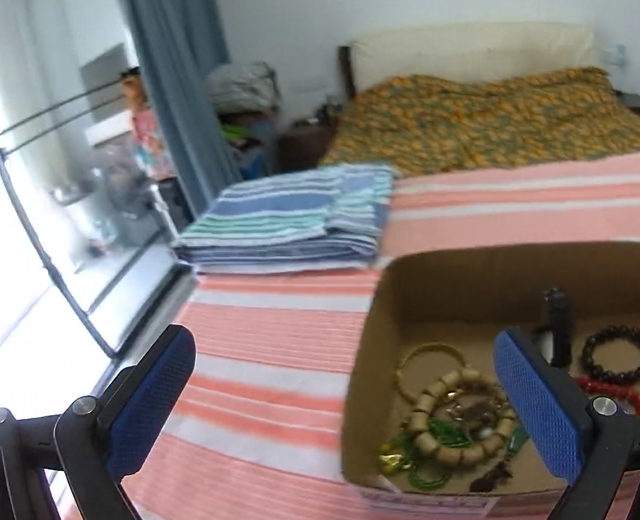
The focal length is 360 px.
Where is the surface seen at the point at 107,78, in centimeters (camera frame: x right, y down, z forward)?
(-156.4, -125.8, 200.7)

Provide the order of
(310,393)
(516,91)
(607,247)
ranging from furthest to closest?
(516,91), (310,393), (607,247)

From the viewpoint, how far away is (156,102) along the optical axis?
4.704 feet

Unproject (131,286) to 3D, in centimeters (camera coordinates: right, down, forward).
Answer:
(-108.6, 17.4, 186.1)

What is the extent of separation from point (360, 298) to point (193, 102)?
1.588m

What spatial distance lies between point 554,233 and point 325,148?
1.992 m

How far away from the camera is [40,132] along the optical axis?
6.885 feet

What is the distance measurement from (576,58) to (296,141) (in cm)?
196.1

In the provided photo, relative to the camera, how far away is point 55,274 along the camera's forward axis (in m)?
1.228

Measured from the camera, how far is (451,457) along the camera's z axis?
21.2 cm

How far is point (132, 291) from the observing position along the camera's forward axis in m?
1.848

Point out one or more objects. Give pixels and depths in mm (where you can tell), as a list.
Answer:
- dark bead bracelet (617, 354)
- gold bangle (430, 359)
- folded blue striped blanket (288, 214): 534 mm

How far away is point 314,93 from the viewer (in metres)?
2.305

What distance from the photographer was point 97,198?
2352mm

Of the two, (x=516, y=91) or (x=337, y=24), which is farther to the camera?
(x=337, y=24)

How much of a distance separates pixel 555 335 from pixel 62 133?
10.695 ft

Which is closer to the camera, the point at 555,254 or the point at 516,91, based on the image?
the point at 555,254

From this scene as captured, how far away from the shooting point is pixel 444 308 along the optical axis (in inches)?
12.84
